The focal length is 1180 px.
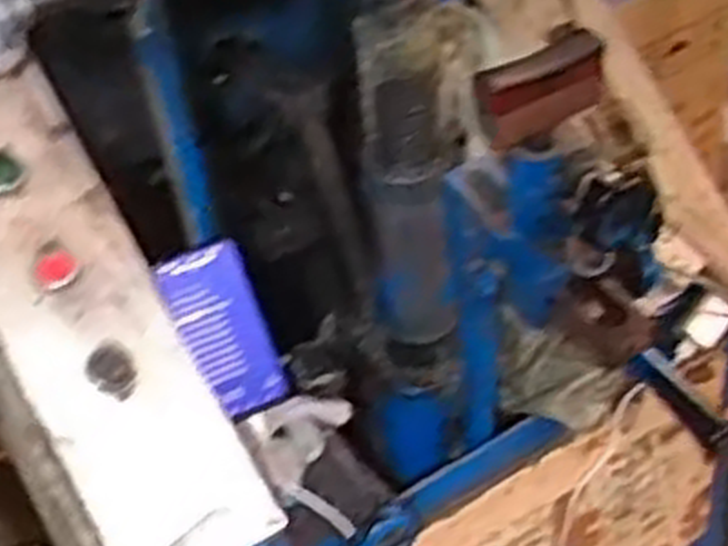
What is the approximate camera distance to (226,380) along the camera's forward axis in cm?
102.7

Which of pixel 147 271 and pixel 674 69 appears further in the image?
pixel 674 69

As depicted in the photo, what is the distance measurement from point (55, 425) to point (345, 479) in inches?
9.64

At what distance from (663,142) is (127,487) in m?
0.587

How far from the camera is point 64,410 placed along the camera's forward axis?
0.934 m

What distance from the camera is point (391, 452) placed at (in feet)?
3.836

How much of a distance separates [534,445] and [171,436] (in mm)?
313

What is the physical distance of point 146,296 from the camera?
98.4 cm

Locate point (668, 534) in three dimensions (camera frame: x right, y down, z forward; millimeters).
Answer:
(339, 291, 1286)

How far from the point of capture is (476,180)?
0.861 m

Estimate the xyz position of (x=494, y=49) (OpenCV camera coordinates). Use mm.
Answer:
(121, -206, 1086)

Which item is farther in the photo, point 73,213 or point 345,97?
point 345,97

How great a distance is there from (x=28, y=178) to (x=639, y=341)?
519mm

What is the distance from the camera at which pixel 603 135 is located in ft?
3.628

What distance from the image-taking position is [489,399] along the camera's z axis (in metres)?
1.066

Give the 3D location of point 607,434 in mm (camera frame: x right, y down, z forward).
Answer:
(232, 155, 1111)

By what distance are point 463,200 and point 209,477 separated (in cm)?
31.4

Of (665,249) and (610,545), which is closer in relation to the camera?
(665,249)

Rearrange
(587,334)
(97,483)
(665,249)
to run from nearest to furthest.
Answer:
(587,334), (97,483), (665,249)

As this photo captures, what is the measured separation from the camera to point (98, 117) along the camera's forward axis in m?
1.186

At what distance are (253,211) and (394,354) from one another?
0.321m

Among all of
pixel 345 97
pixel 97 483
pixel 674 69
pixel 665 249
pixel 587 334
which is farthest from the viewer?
pixel 674 69

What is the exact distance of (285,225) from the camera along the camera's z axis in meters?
1.328
